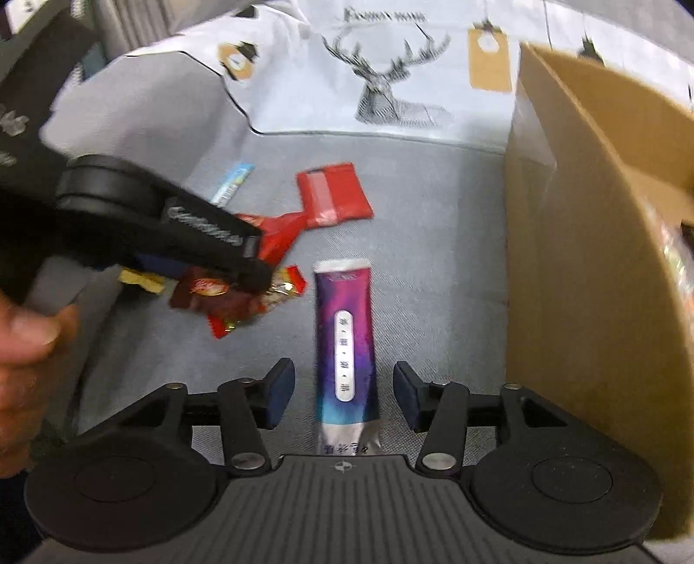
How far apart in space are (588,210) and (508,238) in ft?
0.471

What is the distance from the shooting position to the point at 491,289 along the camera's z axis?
213 millimetres

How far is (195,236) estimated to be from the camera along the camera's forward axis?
4.27 inches

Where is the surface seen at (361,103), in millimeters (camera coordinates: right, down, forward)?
(23, -249, 379)

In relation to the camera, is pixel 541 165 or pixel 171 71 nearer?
pixel 541 165

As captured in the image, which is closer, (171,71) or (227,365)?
(227,365)

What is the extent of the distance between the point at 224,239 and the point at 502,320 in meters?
0.176

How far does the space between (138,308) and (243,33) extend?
1.231 feet

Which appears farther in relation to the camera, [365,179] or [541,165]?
[365,179]

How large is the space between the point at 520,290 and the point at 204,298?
0.203m

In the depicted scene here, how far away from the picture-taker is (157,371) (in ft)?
0.657

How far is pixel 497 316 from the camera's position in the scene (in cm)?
20.1

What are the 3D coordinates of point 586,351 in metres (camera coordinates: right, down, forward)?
(0.082, 0.020, 0.086)

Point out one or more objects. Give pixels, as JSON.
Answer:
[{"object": "purple sachet", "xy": [346, 343]}]

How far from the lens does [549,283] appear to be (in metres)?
0.132

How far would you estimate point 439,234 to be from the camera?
248mm

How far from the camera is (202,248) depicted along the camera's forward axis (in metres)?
0.113

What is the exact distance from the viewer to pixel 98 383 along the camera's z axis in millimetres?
195
